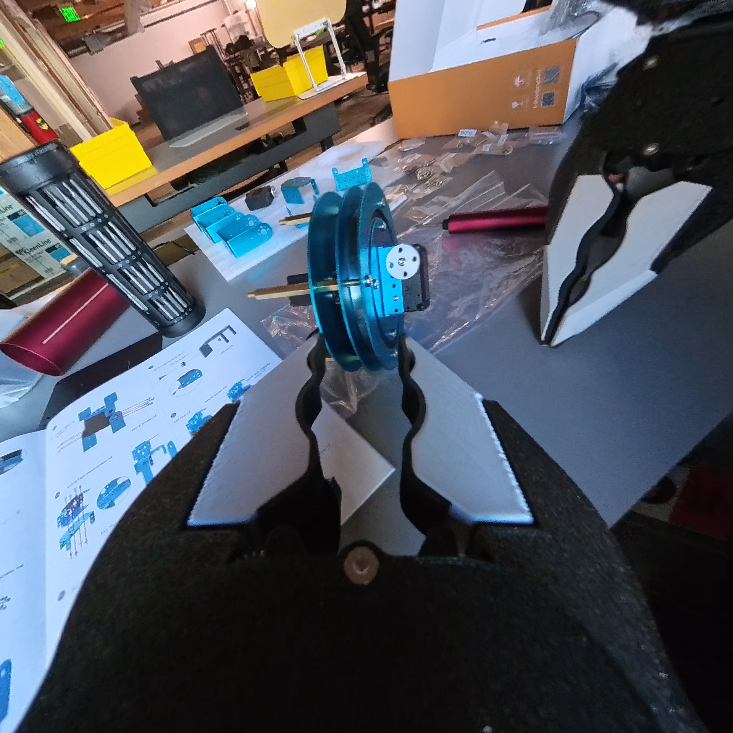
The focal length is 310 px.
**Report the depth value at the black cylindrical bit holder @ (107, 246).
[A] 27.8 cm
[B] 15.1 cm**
[A]

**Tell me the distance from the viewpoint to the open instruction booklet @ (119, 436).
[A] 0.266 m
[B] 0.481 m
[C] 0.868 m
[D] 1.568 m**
[A]

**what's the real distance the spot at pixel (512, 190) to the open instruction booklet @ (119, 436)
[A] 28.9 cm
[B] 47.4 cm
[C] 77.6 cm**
[B]

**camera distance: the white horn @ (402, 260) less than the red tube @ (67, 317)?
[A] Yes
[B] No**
[A]

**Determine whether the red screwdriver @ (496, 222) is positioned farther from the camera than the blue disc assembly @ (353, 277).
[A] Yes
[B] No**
[A]

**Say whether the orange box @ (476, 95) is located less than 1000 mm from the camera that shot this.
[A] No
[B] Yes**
[B]

